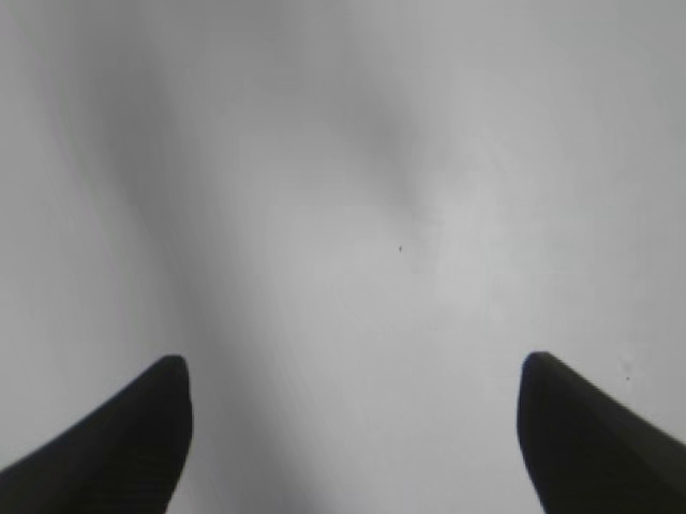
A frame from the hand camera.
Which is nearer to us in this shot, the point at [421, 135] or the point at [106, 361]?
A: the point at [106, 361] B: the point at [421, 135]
B
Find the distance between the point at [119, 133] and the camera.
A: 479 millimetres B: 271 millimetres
B
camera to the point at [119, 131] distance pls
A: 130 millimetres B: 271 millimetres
B
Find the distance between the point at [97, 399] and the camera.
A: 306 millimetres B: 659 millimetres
A
